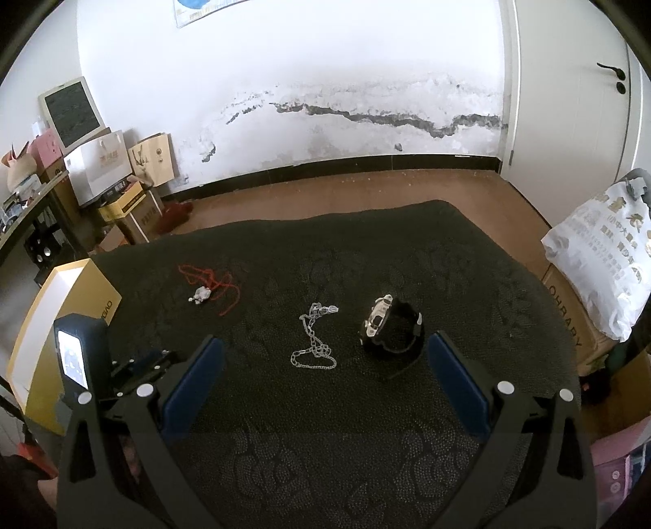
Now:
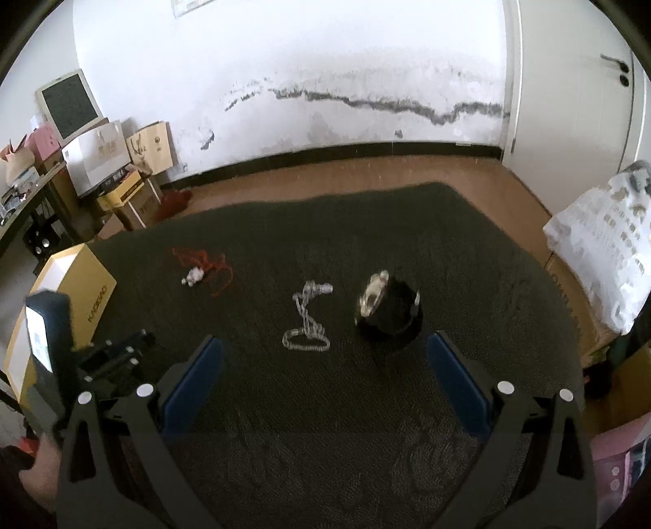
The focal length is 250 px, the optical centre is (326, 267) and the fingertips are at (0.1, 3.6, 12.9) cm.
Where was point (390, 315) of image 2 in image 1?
[394, 334]
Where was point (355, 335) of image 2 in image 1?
[361, 354]
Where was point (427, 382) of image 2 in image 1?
[430, 397]
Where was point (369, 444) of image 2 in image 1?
[374, 456]
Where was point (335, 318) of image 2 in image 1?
[341, 337]
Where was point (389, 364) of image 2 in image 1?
[394, 381]
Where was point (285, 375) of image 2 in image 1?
[293, 389]
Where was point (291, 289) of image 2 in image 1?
[298, 307]
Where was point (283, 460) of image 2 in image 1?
[293, 471]
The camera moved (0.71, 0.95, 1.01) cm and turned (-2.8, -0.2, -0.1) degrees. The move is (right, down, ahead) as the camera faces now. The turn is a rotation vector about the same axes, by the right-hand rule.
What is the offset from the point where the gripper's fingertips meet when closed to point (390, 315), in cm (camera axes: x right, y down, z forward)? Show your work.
Same point in image 1: (394, 334)
Lens distortion: small
With the camera's turn undone = (394, 334) rotated by (2.8, 0.2, 0.1) degrees = (394, 321)
Shift in y = 321 - 315 = 6 px, too small to triangulate
Depth: about 22.3 cm
Right of the camera: about 5.9 cm
Down from the camera: about 4.4 cm
Offset = (right, down, depth) - fingertips = (5.9, 4.4, 22.3) - (0.1, 3.6, 12.9) = (5.8, 0.8, 9.4) cm
If I closed now, would that point be between the fingertips? no
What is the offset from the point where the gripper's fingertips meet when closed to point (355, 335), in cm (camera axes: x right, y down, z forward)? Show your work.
Same point in image 1: (361, 354)
Lens distortion: small
With the camera's turn undone = (361, 354) rotated by (2.8, 0.2, 0.1) degrees = (361, 341)
Shift in x = 361 - 355 = 6 px, too small to triangulate
Depth: about 24.3 cm
Right of the camera: about 2.9 cm
Down from the camera: about 6.9 cm
Offset = (right, down, depth) - fingertips = (2.9, 6.9, 24.3) - (0.1, 3.6, 12.9) = (2.8, 3.3, 11.4) cm
If I closed now, would that point be between the fingertips? no
